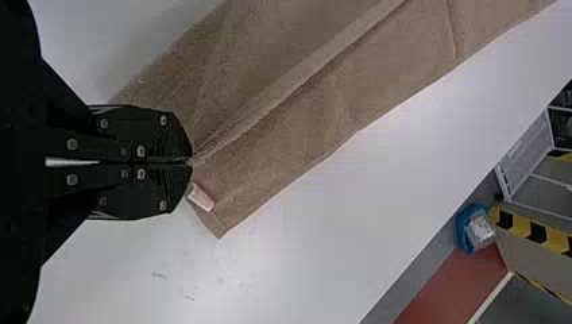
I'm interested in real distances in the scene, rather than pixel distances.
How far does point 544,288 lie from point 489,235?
2.865ft

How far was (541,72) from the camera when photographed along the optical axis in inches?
20.48

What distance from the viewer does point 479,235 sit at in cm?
186.8

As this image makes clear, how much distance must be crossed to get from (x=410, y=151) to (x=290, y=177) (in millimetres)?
195

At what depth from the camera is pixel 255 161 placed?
0.319 meters

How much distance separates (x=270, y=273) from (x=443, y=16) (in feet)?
1.291

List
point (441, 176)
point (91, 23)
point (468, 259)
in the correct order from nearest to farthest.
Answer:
point (91, 23) → point (441, 176) → point (468, 259)

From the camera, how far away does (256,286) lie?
0.365 meters

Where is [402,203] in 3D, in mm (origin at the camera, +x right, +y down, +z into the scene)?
(171, 65, 445)

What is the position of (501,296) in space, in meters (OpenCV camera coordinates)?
(1.845, 1.187, 2.540)

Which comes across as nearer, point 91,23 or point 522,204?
point 91,23

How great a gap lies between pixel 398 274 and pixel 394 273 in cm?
1.2

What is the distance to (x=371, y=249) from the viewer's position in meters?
0.441

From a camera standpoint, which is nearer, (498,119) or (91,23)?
(91,23)

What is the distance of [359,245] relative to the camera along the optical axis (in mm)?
427

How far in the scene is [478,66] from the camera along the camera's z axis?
44.3 centimetres

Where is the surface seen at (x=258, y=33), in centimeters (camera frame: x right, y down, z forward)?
(-3.2, -12.6, 28.8)

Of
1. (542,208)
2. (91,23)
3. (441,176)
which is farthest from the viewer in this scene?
(542,208)

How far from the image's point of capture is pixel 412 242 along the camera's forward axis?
1.573ft

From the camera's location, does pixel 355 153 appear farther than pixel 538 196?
No

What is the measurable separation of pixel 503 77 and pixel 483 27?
119 mm

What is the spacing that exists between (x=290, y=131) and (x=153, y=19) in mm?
169

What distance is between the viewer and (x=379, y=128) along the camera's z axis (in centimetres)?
38.8
